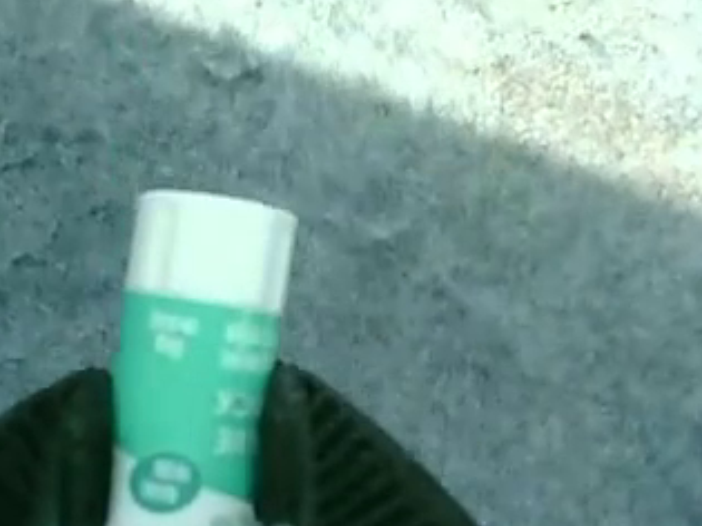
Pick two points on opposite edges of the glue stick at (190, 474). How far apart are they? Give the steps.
Actual size ≈ 1.8 cm
Edges: (112, 464), (253, 483)
Size in the image = √((253 − 112)² + (483 − 464)²) = 142 px
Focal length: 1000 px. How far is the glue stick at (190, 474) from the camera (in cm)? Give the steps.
Depth = focal length × actual size ÷ size in the image = 1000 × 1.8 ÷ 142 = 12.7 cm
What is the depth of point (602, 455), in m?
0.25
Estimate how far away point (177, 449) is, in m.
0.12
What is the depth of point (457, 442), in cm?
24.8
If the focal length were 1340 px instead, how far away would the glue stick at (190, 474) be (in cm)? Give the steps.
Depth = focal length × actual size ÷ size in the image = 1340 × 1.8 ÷ 142 = 17.0 cm
